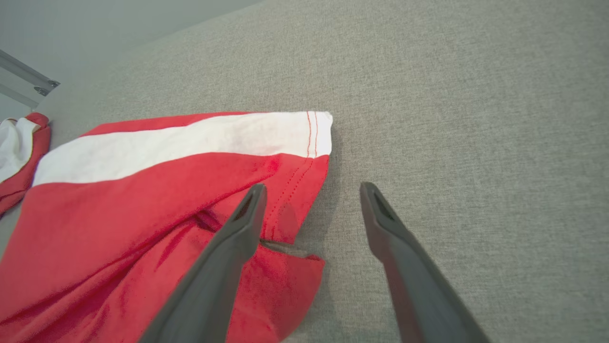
The photo places point x=514, y=129 at a depth of 15.1 cm.
The actual distance between point x=144, y=162 and point x=103, y=99 is close to 26.5 cm.
By my estimate, point x=55, y=221 is 13.2 cm from the camera.
Comparing how far point x=144, y=162 and point x=103, y=99 are from the camera, the farther is point x=103, y=99.
